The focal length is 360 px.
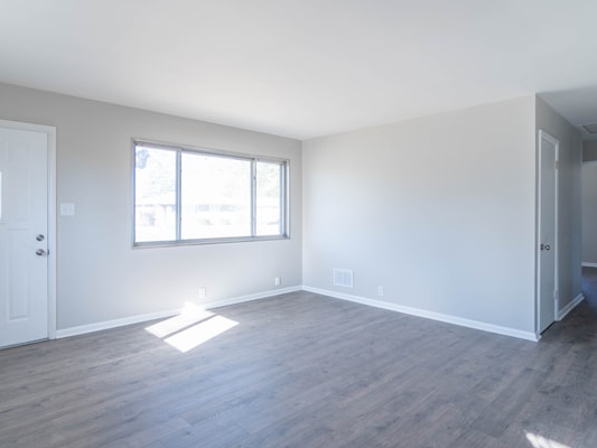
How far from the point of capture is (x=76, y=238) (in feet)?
12.4

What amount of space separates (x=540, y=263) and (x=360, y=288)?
2.26m

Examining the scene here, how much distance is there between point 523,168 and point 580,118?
5.86 feet

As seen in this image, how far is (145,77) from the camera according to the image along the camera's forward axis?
3281mm

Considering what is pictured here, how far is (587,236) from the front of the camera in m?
9.07

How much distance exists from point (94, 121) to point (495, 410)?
455 cm

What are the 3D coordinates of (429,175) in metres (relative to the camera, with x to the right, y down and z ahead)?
(1.66, -0.62, 4.74)

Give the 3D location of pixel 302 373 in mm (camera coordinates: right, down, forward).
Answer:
(32, 1245, 3002)

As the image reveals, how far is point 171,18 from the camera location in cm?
232

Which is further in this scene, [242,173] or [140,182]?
[242,173]

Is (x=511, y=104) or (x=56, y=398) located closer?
(x=56, y=398)

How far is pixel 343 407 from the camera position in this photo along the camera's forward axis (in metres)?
2.49

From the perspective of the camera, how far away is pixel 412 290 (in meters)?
4.88

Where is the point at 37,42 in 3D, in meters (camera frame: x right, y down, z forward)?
(-1.92, -1.34, 2.57)

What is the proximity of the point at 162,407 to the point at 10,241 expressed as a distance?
7.84ft

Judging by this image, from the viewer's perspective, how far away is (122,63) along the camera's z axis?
2961 mm

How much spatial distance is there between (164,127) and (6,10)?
7.61 feet

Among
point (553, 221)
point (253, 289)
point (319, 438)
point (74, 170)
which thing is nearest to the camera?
point (319, 438)

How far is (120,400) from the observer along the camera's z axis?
8.14 ft

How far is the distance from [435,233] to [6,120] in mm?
4869

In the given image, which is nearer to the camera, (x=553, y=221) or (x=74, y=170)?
(x=74, y=170)

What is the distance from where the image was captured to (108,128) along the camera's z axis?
402 cm

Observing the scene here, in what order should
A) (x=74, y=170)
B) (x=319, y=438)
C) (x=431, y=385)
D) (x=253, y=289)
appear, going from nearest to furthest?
(x=319, y=438) → (x=431, y=385) → (x=74, y=170) → (x=253, y=289)
